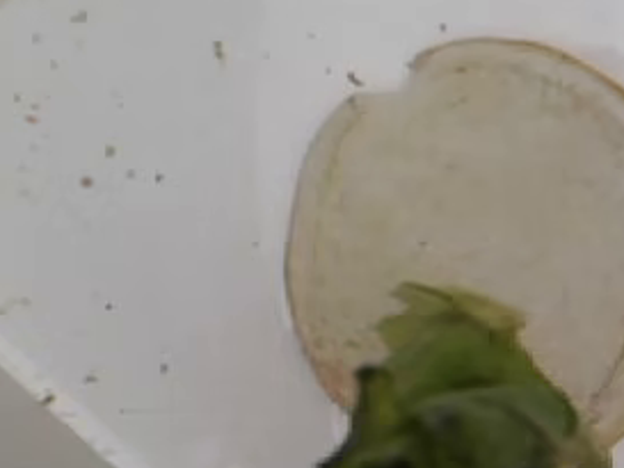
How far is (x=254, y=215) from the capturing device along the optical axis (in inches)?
10.03

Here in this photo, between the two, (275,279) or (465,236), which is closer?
(465,236)

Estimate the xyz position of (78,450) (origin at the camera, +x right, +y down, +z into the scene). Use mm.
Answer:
(-54, 51, 268)

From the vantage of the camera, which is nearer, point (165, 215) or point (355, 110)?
point (355, 110)

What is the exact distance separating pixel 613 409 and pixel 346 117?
3.32 inches

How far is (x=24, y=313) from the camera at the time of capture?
0.270 metres

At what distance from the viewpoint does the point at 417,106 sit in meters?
0.235

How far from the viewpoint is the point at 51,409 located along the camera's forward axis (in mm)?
271

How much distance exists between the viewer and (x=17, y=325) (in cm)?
27.1

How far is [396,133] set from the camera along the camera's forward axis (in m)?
0.236

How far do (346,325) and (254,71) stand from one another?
60 millimetres

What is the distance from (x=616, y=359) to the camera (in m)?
0.230

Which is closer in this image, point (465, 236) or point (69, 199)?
point (465, 236)

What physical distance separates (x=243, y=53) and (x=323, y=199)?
0.038 m

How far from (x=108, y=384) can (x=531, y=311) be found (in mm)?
102

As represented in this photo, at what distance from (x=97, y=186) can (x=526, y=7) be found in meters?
0.105

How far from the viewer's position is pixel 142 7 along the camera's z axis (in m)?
0.254

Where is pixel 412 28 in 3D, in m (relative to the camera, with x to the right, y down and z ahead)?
(0.022, -0.045, 0.243)

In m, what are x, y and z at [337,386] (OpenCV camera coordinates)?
(0.006, 0.034, 0.244)

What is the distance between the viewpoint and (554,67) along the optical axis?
22.6cm

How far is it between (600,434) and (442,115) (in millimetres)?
76
